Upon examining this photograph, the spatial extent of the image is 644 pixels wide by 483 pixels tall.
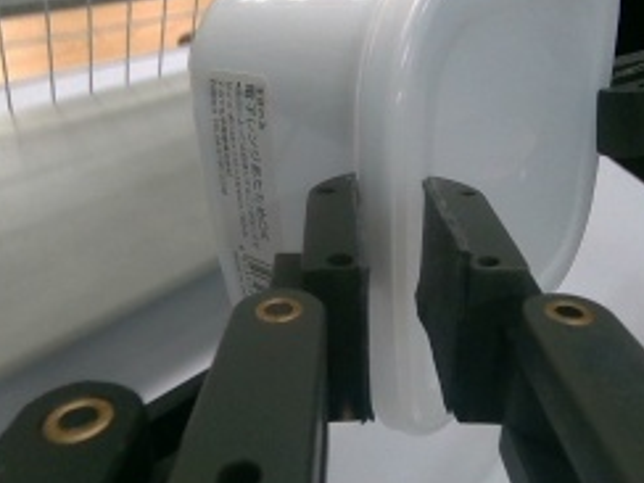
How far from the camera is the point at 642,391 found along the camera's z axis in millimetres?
60

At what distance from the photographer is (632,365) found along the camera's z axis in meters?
0.06

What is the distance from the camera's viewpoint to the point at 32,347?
0.860 feet

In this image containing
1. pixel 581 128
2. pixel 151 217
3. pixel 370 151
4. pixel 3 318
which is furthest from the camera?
pixel 151 217

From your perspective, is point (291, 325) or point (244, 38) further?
point (244, 38)

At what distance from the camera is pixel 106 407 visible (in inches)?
2.51

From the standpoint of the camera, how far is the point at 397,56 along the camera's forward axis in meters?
0.11

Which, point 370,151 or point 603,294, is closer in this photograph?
point 370,151

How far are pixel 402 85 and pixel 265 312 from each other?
0.05 metres

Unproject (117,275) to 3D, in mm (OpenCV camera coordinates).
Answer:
(-103, 17, 297)

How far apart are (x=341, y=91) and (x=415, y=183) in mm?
28

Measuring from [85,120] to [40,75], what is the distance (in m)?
0.07

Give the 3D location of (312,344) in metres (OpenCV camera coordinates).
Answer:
(-0.001, 0.012, 0.069)

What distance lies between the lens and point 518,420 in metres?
0.08

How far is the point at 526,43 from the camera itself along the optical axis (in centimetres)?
15.7

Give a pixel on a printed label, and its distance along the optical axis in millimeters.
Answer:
(249, 172), 162 millimeters

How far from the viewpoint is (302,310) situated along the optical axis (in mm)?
76

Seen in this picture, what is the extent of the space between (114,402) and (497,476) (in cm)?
28.0
